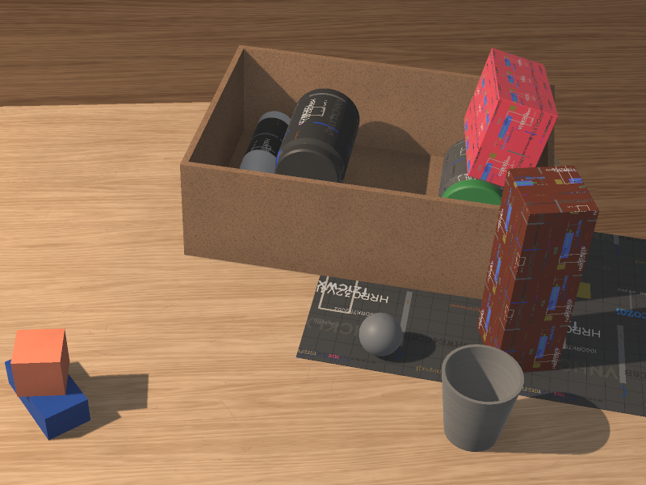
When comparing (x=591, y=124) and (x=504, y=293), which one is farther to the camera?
(x=591, y=124)

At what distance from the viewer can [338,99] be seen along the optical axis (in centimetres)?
121.5

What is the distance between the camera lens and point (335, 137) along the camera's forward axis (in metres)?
1.16

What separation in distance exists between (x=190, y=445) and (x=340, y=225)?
281 millimetres

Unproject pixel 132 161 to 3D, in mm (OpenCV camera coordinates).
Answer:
(-234, -99, 1279)

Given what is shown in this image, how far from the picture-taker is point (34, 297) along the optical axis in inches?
42.64

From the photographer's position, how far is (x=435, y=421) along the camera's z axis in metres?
0.98

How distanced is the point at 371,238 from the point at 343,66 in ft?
0.88

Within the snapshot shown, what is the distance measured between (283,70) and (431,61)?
182.1 cm

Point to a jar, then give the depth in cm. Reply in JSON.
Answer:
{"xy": [319, 137], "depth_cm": 114.4}

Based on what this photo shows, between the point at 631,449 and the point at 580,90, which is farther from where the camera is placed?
the point at 580,90

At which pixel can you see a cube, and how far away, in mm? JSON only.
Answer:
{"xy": [40, 362], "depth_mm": 915}

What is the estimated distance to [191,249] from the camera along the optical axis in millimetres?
1139

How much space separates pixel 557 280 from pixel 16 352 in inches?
19.29

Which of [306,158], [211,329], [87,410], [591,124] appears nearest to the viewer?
[87,410]

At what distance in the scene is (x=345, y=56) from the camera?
303.3 centimetres

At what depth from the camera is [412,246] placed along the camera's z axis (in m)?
1.08

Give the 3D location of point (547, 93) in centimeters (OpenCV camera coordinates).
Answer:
(23.6, -15.7, 110.3)

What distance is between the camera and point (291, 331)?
1.06 meters
